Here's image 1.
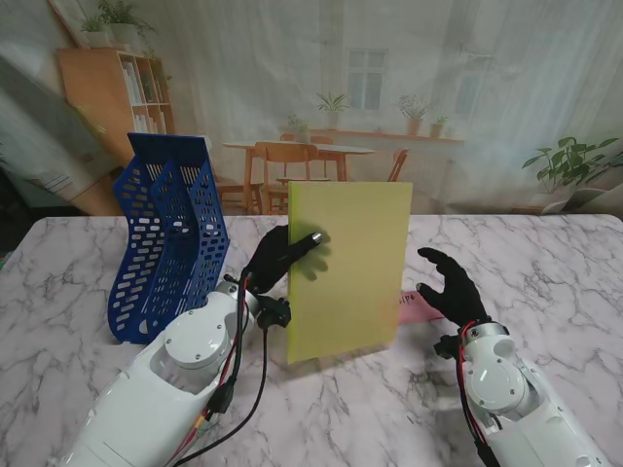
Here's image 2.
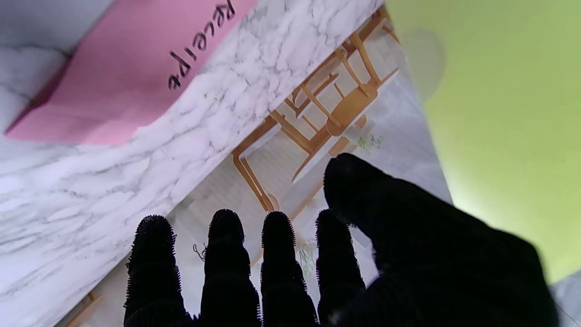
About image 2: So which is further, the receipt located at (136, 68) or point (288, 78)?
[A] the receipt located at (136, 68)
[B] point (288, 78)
B
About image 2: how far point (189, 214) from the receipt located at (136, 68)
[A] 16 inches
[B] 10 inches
A
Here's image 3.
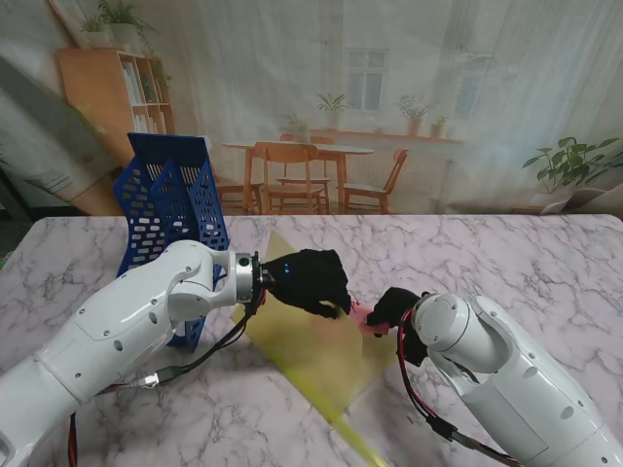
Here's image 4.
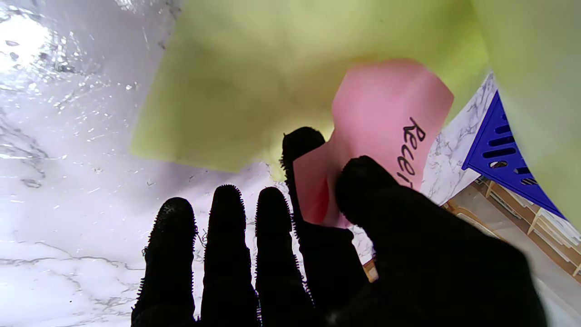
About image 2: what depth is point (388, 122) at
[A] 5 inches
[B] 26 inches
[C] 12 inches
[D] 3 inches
B
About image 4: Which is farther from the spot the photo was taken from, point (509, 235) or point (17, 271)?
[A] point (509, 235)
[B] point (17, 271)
A
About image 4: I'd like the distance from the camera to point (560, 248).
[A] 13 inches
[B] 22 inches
B
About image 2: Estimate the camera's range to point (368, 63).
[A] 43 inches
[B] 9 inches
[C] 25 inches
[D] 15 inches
C
